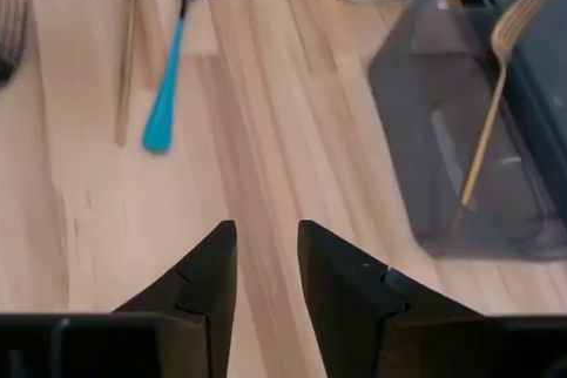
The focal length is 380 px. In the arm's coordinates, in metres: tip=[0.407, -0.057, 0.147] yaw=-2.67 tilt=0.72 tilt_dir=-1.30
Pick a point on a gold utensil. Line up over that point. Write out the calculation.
Gold utensil: at (517, 18)
Going straight down, the gripper lands at: (213, 274)
Gap right in the image: about 0.225 m
Gap up in the image: about 0.193 m
Image right, in the arm's axes = (cos(yaw), sin(yaw)) = (cos(-2.67), sin(-2.67)) = (-0.891, -0.454)
Image up, in the arm's axes = (-sin(yaw), cos(yaw)) = (0.454, -0.891)
Move = gap right * image right + gap up * image up = 0.225 * (-0.891, -0.454) + 0.193 * (0.454, -0.891) = (-0.113, -0.274) m
New position = tip + move = (0.407, -0.057) + (-0.113, -0.274) = (0.294, -0.331) m
Length of the move = sqrt((-0.113)^2 + (-0.274)^2) = 0.296 m
Lined up before moving (within 0.02 m)? 0.296 >= 0.02, so no
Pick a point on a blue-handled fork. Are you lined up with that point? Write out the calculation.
Blue-handled fork: at (6, 39)
Going straight down, the gripper lands at: (213, 274)
Gap right in the image: about -0.159 m
Gap up in the image: about 0.163 m
Image right, in the arm's axes = (cos(yaw), sin(yaw)) = (cos(-2.67), sin(-2.67)) = (-0.891, -0.454)
Image up, in the arm's axes = (-sin(yaw), cos(yaw)) = (0.454, -0.891)
Move = gap right * image right + gap up * image up = -0.159 * (-0.891, -0.454) + 0.163 * (0.454, -0.891) = (0.216, -0.073) m
New position = tip + move = (0.407, -0.057) + (0.216, -0.073) = (0.623, -0.130) m
Length of the move = sqrt(0.216^2 + (-0.073)^2) = 0.228 m
Lined up (within 0.02 m)? 0.228 >= 0.02, so no
